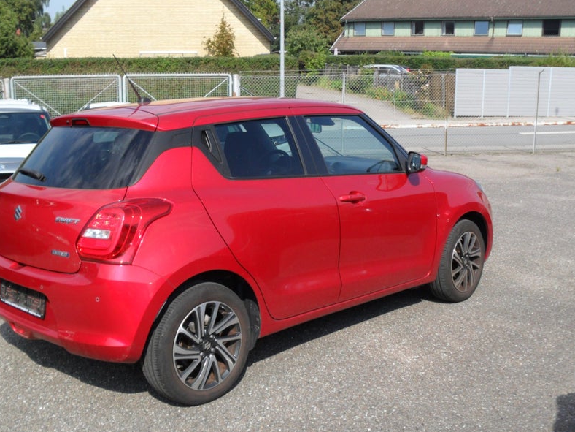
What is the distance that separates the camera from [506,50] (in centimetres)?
5844

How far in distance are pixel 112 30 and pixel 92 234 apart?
1499 inches

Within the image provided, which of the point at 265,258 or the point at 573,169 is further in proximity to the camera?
the point at 573,169

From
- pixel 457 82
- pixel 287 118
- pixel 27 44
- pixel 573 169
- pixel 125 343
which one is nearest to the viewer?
pixel 125 343

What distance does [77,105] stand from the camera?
19110 mm

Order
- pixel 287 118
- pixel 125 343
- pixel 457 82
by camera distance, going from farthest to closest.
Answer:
pixel 457 82 → pixel 287 118 → pixel 125 343

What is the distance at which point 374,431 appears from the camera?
397cm

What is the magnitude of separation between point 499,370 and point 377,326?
1.10 m

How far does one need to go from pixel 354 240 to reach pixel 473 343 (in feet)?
3.81

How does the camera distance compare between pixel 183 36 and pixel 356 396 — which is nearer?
pixel 356 396

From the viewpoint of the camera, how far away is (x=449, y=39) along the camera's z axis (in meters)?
62.3

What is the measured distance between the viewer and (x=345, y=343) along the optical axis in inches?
206

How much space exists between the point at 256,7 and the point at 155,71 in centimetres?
4851

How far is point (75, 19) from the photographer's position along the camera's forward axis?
39.1 m

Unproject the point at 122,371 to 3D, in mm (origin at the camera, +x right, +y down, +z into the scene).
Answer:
(-1080, 1020, 4741)

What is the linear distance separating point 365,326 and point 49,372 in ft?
7.71

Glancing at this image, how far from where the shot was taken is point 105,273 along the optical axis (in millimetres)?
3857

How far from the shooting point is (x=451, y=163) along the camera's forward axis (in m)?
15.6

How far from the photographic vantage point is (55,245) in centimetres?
406

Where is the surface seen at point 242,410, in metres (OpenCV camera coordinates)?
(-0.26, 1.13, 4.22)

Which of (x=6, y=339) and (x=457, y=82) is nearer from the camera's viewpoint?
(x=6, y=339)

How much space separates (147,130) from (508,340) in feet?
9.86

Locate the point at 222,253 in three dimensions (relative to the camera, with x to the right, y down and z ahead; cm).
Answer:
(-38, 22, 420)
